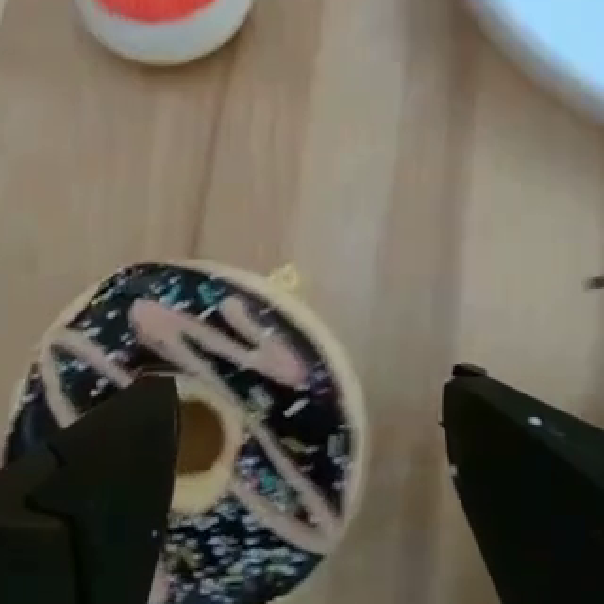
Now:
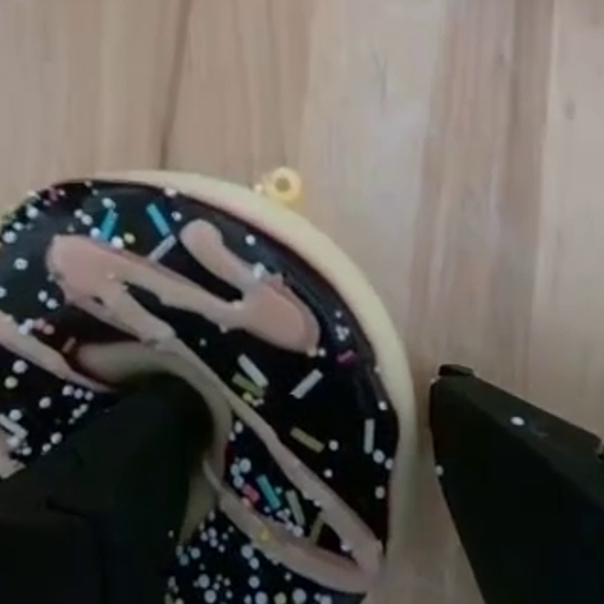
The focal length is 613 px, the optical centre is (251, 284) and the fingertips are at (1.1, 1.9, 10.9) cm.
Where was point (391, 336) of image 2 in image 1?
[353, 380]
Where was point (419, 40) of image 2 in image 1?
[377, 171]
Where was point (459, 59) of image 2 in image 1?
[404, 186]
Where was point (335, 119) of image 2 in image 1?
[319, 224]
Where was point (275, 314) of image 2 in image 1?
[277, 361]
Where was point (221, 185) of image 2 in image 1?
[246, 274]
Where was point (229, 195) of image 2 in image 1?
[251, 281]
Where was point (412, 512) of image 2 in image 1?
[357, 501]
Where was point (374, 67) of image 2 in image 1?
[344, 188]
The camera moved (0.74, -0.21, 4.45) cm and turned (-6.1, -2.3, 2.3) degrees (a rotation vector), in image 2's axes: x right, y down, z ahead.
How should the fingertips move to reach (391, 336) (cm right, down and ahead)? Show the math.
In image 1: (353, 380)
Lens distortion: small
With the camera's turn undone = (353, 380) rotated by (6.1, 2.3, -2.3) degrees = (380, 310)
Parallax in y = 310 − 336 = -26 px
Pixels from centre = 310 − 284 = 26 px
Depth = (focal length × move down − pixels from centre × move ahead) / parallax = (613 × (-0.21) − 26 × 4.45) / (-26) = (-128.73 − 115.7) / (-26) = -244.43 / (-26) = 9.4 cm
Right of the camera = (x − centre x) × depth / focal length = (391 − 251) × 9.4 / 613 = 2.1 cm
Down from the camera = (y − centre y) × depth / focal length = (336 − 284) × 9.4 / 613 = 0.8 cm
Offset = (right, down, depth) − fingertips = (2.1, 0.8, 9.4) − (1.1, 1.9, 10.9) = (1.0, -1.1, -1.5) cm
If I closed now, would that point be between the fingertips? maybe
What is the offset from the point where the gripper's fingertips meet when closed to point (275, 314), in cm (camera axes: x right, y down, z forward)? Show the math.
In image 1: (277, 361)
Lens distortion: small
With the camera's turn undone = (277, 361) rotated by (6.1, 2.3, -2.3) degrees = (303, 294)
Parallax in x = 303 − 275 = 28 px
Pixels from centre = 303 − 251 = 52 px
Depth = (focal length × move right − pixels from centre × move ahead) / parallax = (613 × 0.74 − 52 × 4.45) / 28 = (453.62 − 231.4) / 28 = 222.22 / 28 = 7.9 cm
Right of the camera = (x − centre x) × depth / focal length = (275 − 251) × 7.9 / 613 = 0.3 cm
Down from the camera = (y − centre y) × depth / focal length = (314 − 284) × 7.9 / 613 = 0.4 cm
Offset = (right, down, depth) − fingertips = (0.3, 0.4, 7.9) − (1.1, 1.9, 10.9) = (-0.8, -1.5, -3.0) cm
If I closed now, would that point be between the fingertips? no
